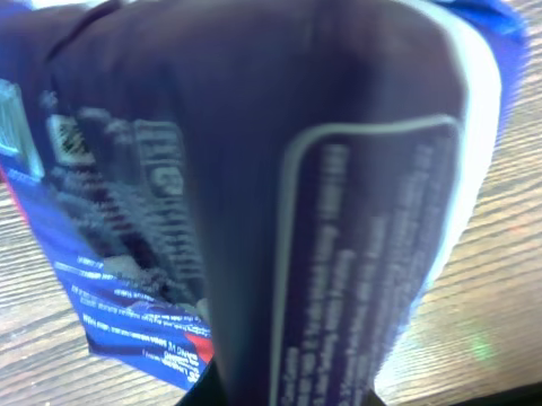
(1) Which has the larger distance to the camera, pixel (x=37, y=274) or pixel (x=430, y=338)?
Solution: pixel (x=430, y=338)
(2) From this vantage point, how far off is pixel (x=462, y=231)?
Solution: 8.2 in
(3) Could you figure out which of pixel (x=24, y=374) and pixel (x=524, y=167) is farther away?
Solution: pixel (x=24, y=374)
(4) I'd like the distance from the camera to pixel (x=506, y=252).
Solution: 8.6 in
